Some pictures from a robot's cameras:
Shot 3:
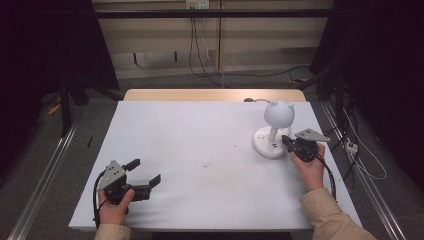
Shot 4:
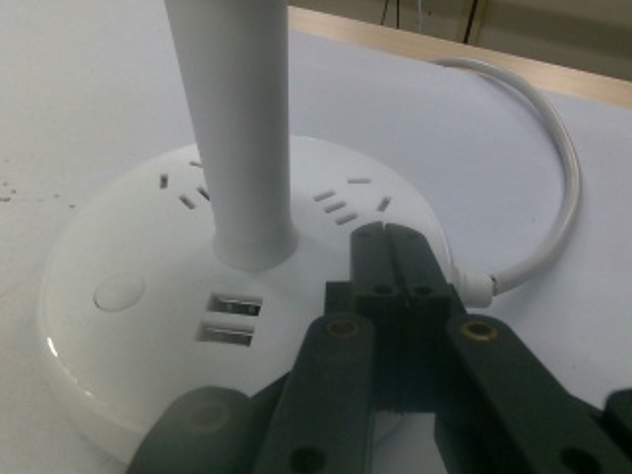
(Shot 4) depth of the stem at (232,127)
~3.6 inches
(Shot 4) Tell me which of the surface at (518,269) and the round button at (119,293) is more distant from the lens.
the surface at (518,269)
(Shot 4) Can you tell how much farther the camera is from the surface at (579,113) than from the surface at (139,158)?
~1.5 inches
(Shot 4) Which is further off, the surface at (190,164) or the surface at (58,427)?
the surface at (190,164)
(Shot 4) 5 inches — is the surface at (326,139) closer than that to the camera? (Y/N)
N
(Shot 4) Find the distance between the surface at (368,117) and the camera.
~9.3 inches
